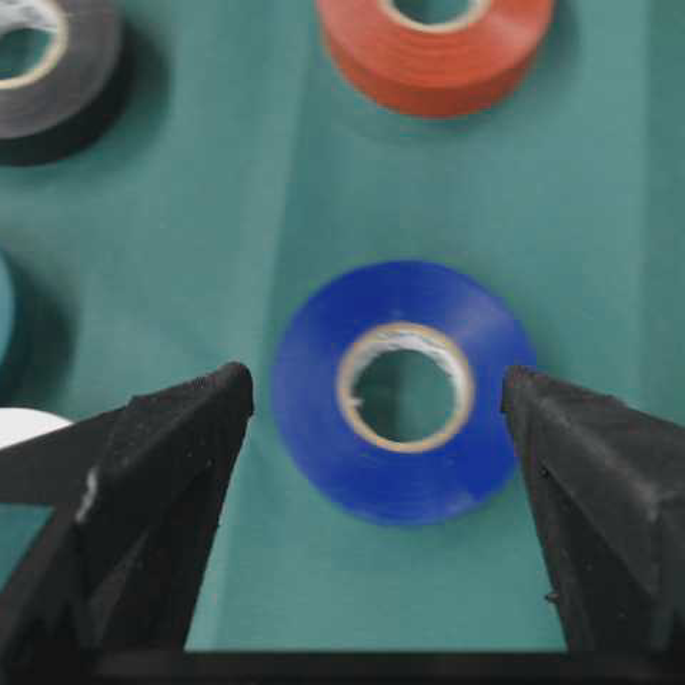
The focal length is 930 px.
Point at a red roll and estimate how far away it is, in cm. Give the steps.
Position in the image: (435, 64)
Edge pixels: (333, 59), (531, 59)
Apparent size = 531 − 333 = 198 px
Physical size ≈ 6.3 cm
Distance from the camera = focal length × physical size ÷ apparent size = 930 × 6.3 ÷ 198 = 29.6 cm
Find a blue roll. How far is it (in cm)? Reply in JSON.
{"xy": [403, 457], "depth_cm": 25.2}
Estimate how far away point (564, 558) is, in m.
0.125
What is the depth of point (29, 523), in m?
0.084
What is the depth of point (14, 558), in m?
0.079
